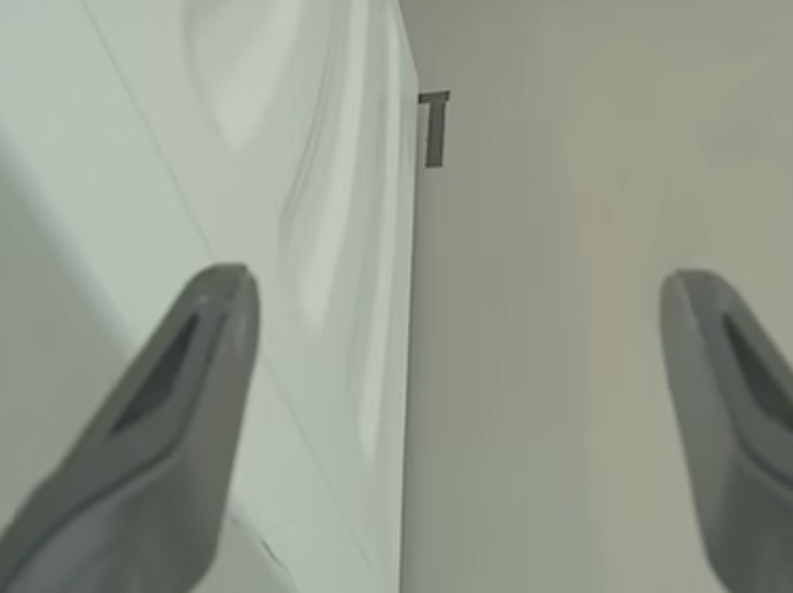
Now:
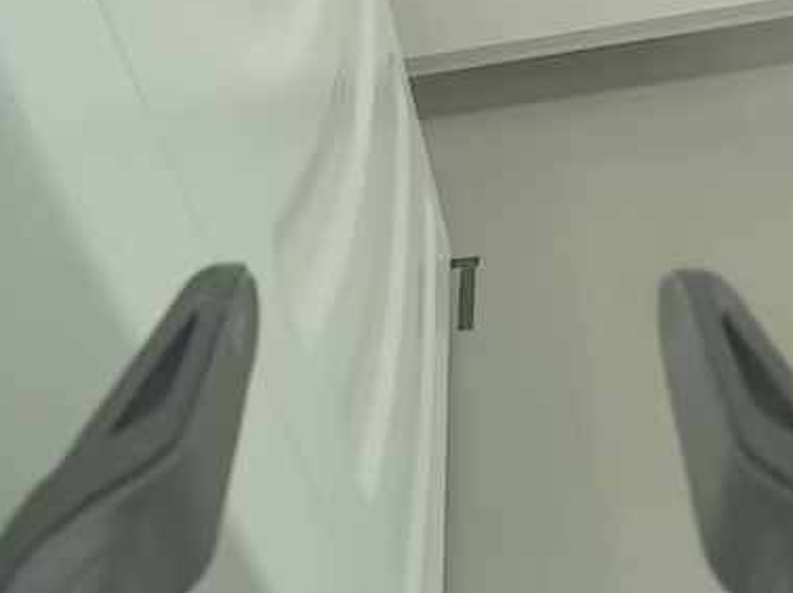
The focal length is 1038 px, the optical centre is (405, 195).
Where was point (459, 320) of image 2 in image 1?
[426, 156]
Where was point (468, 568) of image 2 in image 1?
[432, 413]
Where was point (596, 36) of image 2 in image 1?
out of view
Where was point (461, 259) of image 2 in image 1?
[430, 94]
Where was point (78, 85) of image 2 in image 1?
out of view
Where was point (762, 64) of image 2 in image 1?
out of view
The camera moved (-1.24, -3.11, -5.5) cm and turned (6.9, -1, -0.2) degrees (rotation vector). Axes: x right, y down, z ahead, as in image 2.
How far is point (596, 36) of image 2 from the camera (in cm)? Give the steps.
In image 1: out of view, so can't triangulate
Depth by eye ≈ 86.4 cm
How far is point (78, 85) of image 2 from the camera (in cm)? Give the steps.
In image 1: out of view, so can't triangulate
Depth by eye ≈ 23.3 cm
